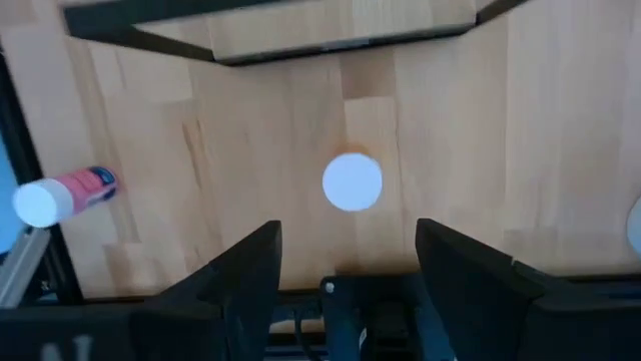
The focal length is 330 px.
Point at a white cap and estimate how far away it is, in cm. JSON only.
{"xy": [43, 200], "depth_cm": 26.5}
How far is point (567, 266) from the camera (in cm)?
31.4
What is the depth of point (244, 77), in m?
0.30
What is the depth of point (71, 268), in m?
0.38
